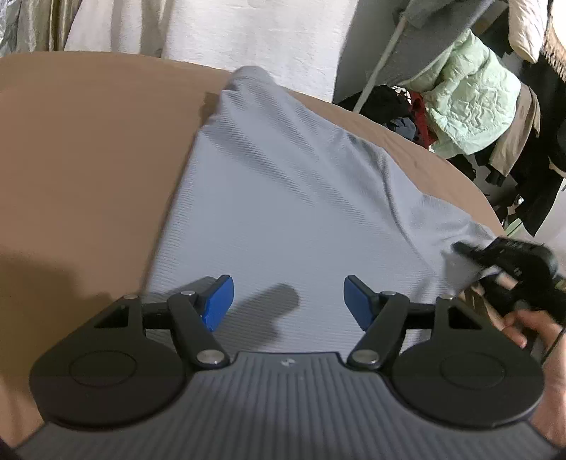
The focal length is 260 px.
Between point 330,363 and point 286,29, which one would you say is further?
point 286,29

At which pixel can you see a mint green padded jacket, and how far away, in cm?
(466, 103), 70.0 cm

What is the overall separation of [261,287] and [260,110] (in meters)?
0.206

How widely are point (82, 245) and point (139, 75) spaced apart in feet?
1.033

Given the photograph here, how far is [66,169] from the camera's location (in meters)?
0.173

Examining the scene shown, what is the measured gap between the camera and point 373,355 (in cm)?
6.3

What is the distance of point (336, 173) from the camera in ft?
0.905

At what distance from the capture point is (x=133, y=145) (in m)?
0.222

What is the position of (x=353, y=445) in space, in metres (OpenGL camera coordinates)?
(0.013, -0.041, -0.036)

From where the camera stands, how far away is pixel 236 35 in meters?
0.481

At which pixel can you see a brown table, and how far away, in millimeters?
(88,159), 190 millimeters

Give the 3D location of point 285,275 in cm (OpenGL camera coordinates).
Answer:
(0.0, -3.4, -18.6)

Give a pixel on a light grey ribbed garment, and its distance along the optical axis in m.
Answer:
(283, 191), 0.236 m

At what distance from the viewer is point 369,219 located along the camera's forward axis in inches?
10.23

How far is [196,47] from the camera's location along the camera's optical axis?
48.0 cm

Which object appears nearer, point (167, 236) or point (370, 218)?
point (167, 236)

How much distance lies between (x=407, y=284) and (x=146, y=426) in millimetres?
243

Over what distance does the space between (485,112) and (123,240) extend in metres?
1.089

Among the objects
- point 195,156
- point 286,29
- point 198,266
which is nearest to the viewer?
point 198,266

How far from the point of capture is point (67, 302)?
0.117m
